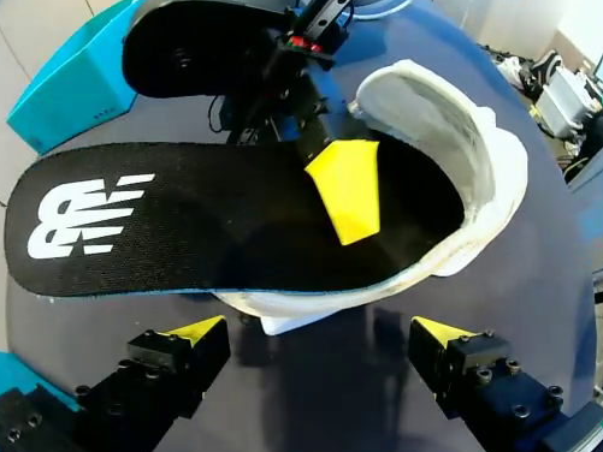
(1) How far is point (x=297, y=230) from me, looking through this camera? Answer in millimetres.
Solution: That's 95 mm.
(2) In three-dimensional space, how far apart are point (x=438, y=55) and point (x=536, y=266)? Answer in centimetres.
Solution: 35.2 cm
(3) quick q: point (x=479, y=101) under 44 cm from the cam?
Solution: Yes.
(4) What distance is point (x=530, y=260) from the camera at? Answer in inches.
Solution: 7.3 in, roughly.
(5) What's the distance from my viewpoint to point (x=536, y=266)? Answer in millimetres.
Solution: Maybe 181 mm.
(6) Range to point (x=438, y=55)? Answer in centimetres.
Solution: The depth is 30.6 cm.
